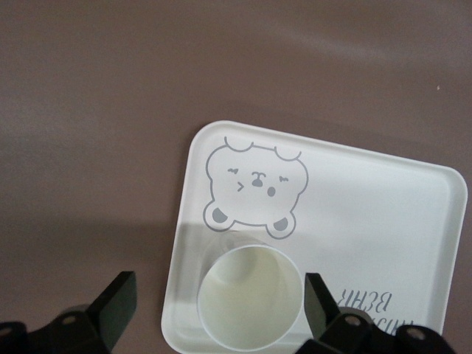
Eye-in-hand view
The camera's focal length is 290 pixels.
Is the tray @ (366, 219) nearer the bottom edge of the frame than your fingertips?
no
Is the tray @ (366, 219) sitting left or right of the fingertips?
right
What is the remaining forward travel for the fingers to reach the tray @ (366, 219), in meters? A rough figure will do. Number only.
0.14
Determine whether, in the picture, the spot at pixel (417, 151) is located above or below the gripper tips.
above
